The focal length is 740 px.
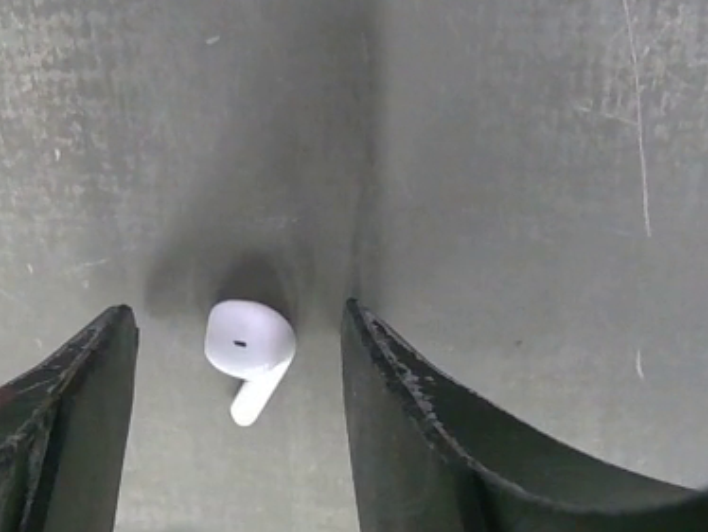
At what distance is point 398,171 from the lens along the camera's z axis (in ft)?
0.454

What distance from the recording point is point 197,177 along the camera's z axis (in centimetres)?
13.9

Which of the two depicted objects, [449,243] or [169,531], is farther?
[169,531]

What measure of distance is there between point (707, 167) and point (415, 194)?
0.166 feet

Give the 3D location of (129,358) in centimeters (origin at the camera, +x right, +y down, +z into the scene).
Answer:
(-4.2, 1.7, 13.5)

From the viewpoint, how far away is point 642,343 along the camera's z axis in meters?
0.155

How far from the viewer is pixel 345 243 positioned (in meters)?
0.146

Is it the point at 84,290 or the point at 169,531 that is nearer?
the point at 84,290

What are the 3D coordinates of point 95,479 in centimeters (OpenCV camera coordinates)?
(-3.8, 3.1, 10.6)

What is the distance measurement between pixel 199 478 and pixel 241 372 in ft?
0.145

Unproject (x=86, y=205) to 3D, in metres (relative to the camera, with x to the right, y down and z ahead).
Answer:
(-0.053, -0.012, 0.143)

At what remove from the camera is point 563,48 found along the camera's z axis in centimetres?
12.8

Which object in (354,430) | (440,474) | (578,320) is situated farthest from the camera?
(578,320)

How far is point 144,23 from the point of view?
0.125 metres

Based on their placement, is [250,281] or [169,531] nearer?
[250,281]

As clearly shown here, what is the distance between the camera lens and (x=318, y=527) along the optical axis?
0.599 ft

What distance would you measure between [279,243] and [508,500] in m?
0.092

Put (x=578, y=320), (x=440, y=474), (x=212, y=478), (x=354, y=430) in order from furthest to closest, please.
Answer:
(x=212, y=478)
(x=578, y=320)
(x=354, y=430)
(x=440, y=474)

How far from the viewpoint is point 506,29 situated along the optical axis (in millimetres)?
126

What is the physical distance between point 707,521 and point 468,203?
0.103m

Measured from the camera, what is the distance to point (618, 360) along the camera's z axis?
0.157 metres

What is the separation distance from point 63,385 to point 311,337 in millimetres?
68
